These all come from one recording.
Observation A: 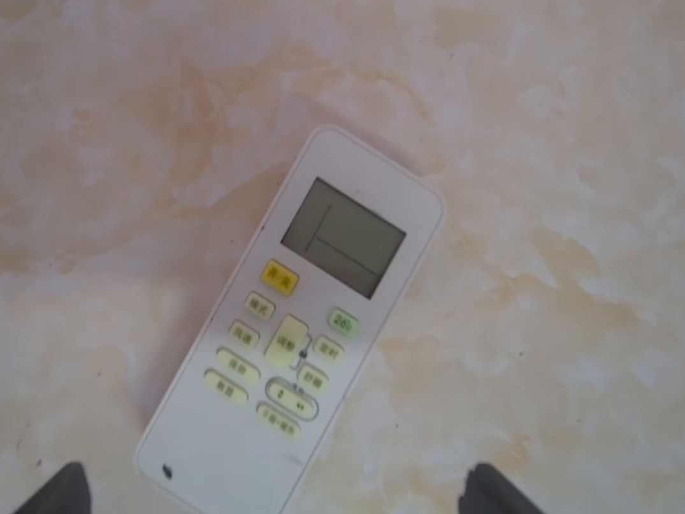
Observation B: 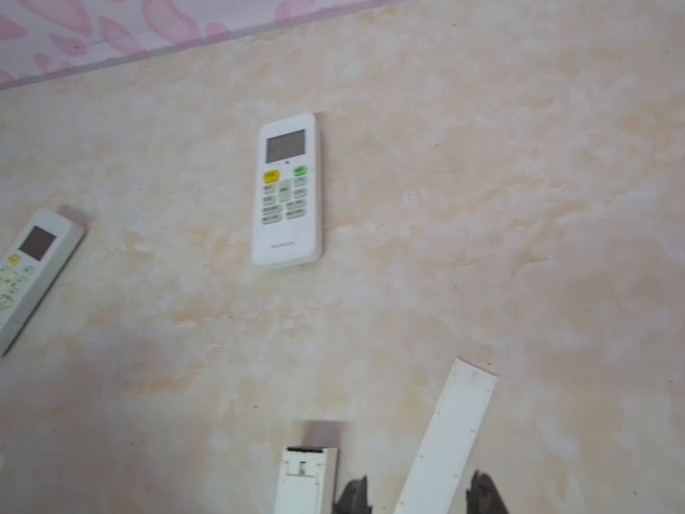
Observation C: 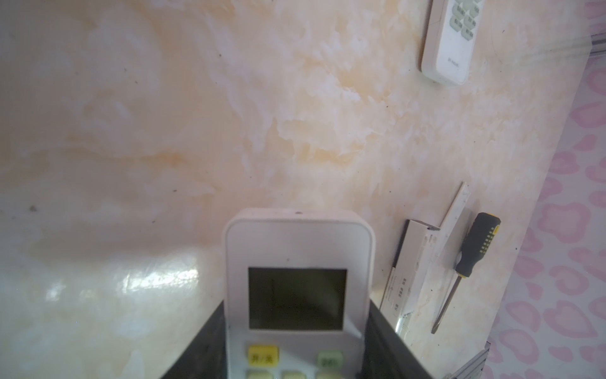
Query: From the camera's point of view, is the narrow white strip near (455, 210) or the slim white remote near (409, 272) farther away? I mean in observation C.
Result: the narrow white strip
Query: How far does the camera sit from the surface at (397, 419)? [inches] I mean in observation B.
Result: approx. 9.3 inches
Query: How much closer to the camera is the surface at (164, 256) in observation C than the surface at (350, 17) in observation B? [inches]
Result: 11.7 inches
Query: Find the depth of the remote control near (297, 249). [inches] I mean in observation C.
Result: approx. 2.9 inches
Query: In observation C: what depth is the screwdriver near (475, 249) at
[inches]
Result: approx. 11.9 inches
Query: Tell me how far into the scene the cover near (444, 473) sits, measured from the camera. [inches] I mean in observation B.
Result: approx. 8.3 inches
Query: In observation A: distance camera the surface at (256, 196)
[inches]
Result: approx. 6.3 inches
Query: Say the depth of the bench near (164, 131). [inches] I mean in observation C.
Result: approx. 3.9 inches
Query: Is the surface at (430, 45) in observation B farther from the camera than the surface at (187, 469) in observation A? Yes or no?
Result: yes
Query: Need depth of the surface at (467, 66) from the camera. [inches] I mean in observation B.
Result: approx. 12.9 inches
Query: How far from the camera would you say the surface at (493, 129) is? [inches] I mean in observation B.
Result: approx. 11.6 inches
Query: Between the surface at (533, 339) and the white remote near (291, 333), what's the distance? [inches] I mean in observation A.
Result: approx. 3.7 inches
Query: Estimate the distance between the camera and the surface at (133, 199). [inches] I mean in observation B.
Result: approx. 16.3 inches
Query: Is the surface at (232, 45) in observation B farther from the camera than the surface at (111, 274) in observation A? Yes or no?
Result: yes
